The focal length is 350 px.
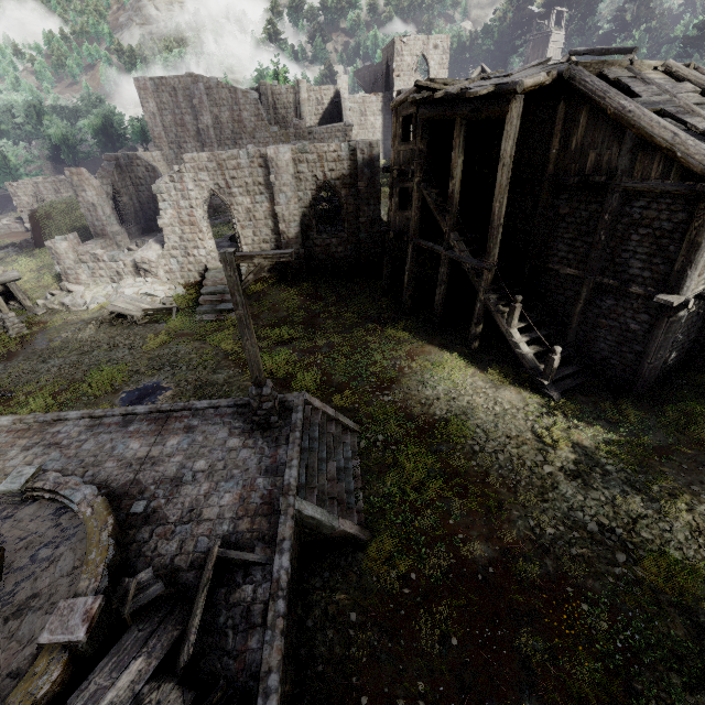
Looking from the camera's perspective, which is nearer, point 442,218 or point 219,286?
point 442,218

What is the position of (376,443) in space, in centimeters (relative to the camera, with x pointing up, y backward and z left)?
(-284, -1103, -74)

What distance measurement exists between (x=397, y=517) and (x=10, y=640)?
7287mm

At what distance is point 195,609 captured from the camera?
18.2 feet

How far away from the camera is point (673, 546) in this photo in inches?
311

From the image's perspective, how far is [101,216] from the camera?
25125 mm

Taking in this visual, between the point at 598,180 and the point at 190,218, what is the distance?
811 inches

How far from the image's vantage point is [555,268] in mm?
13109

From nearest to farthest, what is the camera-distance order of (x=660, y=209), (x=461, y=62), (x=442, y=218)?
(x=660, y=209), (x=442, y=218), (x=461, y=62)

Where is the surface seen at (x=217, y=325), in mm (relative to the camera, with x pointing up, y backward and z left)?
(1434, -18734, 7172)

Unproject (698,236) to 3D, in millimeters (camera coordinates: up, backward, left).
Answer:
(3078, -9336, -9175)

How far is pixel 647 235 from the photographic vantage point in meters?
10.5

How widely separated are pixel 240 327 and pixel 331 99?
45.5 m

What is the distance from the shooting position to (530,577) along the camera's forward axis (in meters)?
7.55

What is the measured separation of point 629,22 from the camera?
52906 millimetres

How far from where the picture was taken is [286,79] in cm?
4666

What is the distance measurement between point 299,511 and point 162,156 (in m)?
40.3

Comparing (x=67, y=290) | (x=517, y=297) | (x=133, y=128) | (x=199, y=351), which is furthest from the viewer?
(x=133, y=128)

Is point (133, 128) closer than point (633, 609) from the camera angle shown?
No

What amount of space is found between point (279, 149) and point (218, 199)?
58.4ft

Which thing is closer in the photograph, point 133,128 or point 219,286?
point 219,286

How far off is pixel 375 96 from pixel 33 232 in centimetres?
3636

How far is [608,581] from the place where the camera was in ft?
24.5
